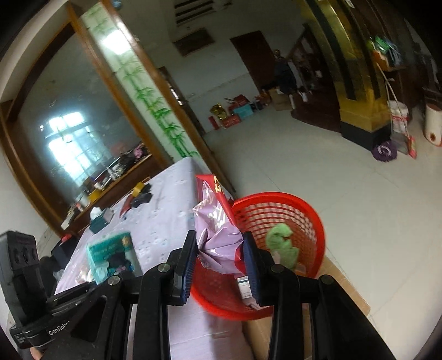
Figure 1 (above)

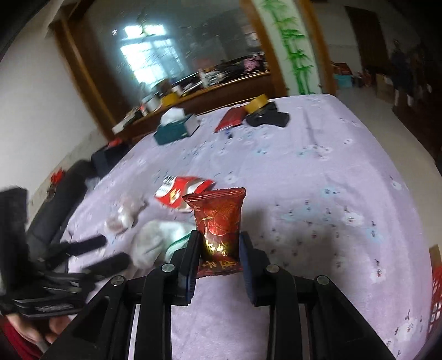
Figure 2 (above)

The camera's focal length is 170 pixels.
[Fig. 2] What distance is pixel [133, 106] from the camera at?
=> 46.7 in
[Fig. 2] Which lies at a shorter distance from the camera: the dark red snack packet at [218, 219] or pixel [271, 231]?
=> The dark red snack packet at [218, 219]
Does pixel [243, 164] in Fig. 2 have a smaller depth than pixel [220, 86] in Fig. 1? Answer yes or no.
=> Yes
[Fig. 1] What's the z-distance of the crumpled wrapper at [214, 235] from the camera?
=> 4.5 in
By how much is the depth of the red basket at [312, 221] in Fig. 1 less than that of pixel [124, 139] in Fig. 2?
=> 40.5 in
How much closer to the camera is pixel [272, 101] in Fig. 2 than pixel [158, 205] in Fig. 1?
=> 4.3 in
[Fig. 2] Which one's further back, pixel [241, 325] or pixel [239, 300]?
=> Pixel [239, 300]
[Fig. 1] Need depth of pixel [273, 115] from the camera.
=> 118.7 in
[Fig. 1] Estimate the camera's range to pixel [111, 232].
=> 24.1 in
